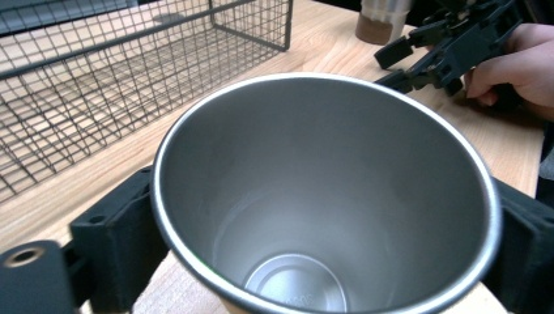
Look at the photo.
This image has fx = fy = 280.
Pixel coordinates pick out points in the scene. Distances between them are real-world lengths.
direct distance point (251, 207)–point (110, 155) ... 17 cm
direct distance point (371, 94)–point (404, 62) ... 33 cm
point (371, 94) z-depth ... 9 cm
point-to-point distance point (477, 98)–point (84, 246) ... 34 cm
sensor-to-point (477, 98) distance ... 28 cm
depth of point (251, 207) ... 11 cm
